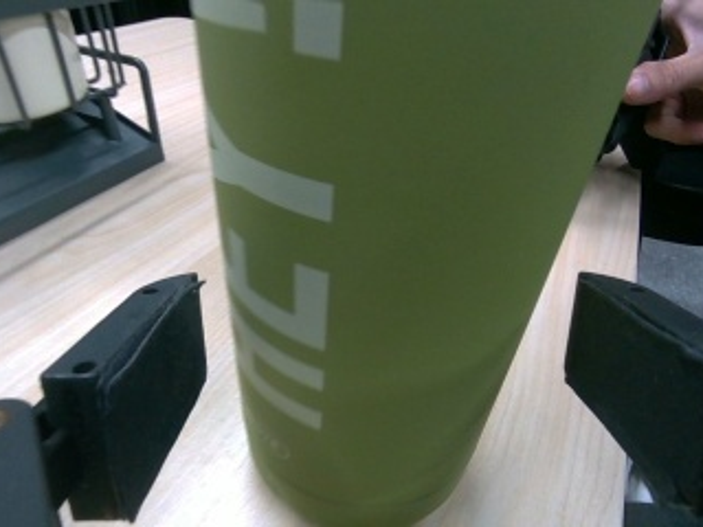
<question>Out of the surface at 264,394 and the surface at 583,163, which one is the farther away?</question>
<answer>The surface at 264,394</answer>
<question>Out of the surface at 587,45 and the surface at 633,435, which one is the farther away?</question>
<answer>The surface at 633,435</answer>
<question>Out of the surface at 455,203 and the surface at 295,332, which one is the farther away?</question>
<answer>The surface at 295,332</answer>
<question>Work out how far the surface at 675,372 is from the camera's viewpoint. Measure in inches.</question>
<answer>3 inches</answer>
